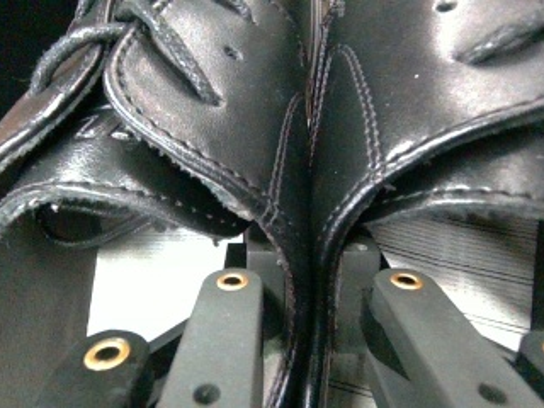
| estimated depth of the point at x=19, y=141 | 7.7 centimetres |
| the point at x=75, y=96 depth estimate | 7.7 centimetres |
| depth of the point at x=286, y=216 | 8.2 centimetres |
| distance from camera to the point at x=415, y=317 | 6.4 centimetres |
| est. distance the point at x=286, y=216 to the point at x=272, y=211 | 0.4 centimetres |
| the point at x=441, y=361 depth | 5.5 centimetres |
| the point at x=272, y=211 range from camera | 8.0 centimetres |
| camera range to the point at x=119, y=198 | 7.2 centimetres |
